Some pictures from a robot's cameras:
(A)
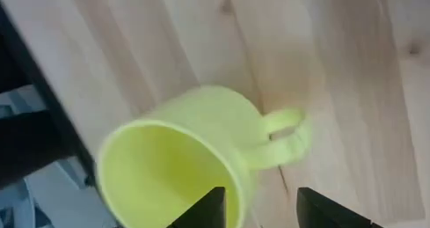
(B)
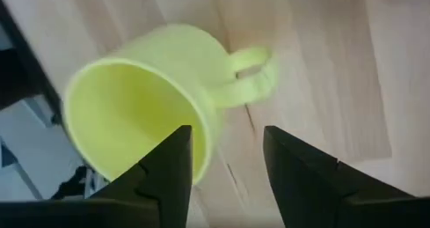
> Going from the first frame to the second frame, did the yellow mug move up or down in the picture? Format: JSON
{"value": "up"}
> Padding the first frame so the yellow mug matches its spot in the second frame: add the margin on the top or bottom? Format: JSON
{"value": "bottom"}
